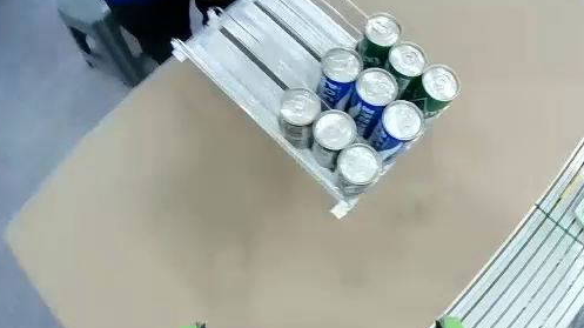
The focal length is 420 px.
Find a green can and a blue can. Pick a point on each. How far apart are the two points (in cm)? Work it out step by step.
Green can: pixel (382, 32), depth ≈ 52.5 cm
Blue can: pixel (342, 64), depth ≈ 51.5 cm
Difference across the image ≈ 7.3 cm
Depth difference = 52.5 - 51.5 = 1.0 cm
Straight-line distance = √(difference across the image² + depth difference²) = √(7.3² + 1.0²) = 7.4 cm
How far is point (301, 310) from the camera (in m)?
0.605
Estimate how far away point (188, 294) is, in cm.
59.6
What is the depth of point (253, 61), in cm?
64.8
